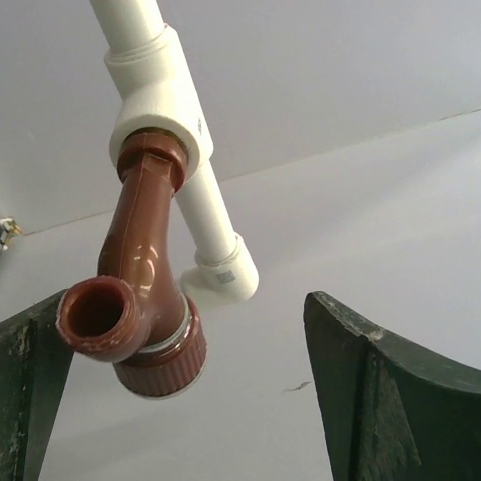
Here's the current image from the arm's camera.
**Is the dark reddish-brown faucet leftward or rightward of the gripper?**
left

